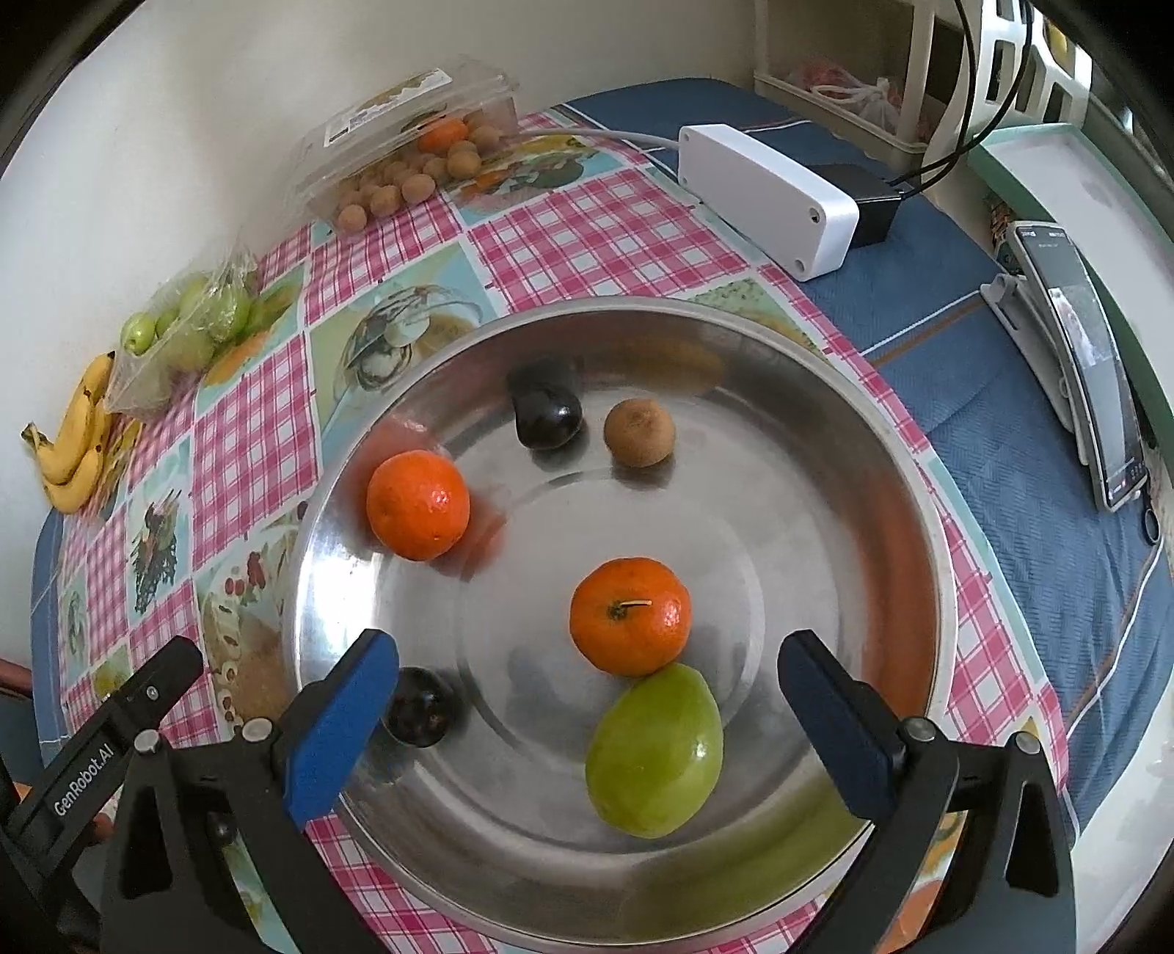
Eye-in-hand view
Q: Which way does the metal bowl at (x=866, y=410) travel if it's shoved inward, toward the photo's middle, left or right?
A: left
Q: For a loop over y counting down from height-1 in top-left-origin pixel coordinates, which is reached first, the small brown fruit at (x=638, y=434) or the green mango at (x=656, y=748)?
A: the green mango
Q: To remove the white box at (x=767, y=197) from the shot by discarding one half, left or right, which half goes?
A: right
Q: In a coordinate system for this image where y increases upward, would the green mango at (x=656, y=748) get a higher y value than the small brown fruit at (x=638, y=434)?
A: no
